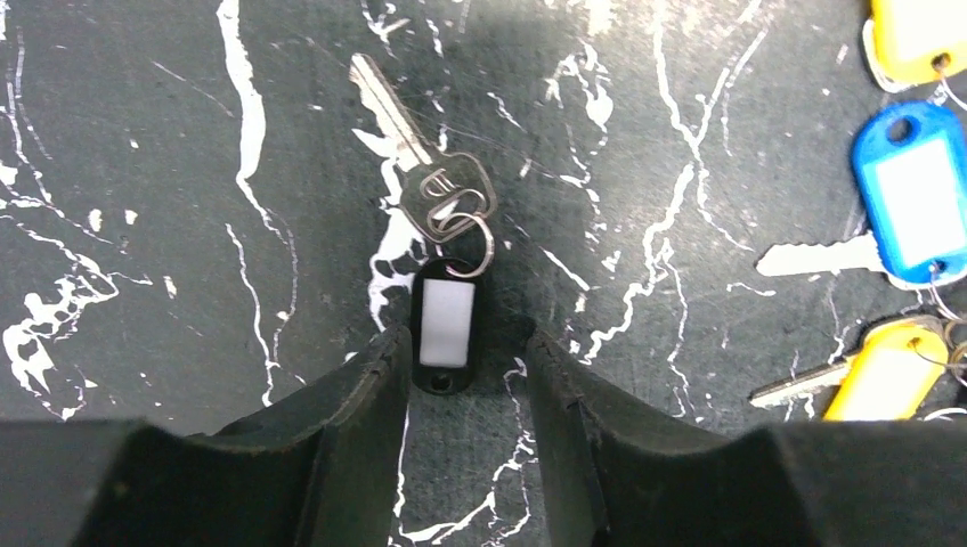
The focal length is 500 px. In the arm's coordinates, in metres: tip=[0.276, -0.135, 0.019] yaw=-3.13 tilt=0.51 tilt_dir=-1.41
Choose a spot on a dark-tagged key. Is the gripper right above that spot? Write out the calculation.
Dark-tagged key: at (445, 320)
Going straight down, the gripper lands at: (467, 334)
Offset right in the image ≈ -0.006 m
Offset up in the image ≈ 0.005 m
Image right, in the arm's axes = (cos(yaw), sin(yaw)) = (cos(-3.13), sin(-3.13)) = (-1.000, -0.012)
Image up, in the arm's axes = (-sin(yaw), cos(yaw)) = (0.012, -1.000)
Move = offset right × image right + offset up × image up = -0.006 × (-1.000, -0.012) + 0.005 × (0.012, -1.000) = (0.006, -0.005) m
New position = tip + move = (0.276, -0.135) + (0.006, -0.005) = (0.282, -0.140) m
Length of the move = √(0.006² + (-0.005)²) = 0.008 m
Lined up (within 0.02 m)? 0.008 < 0.02, so yes
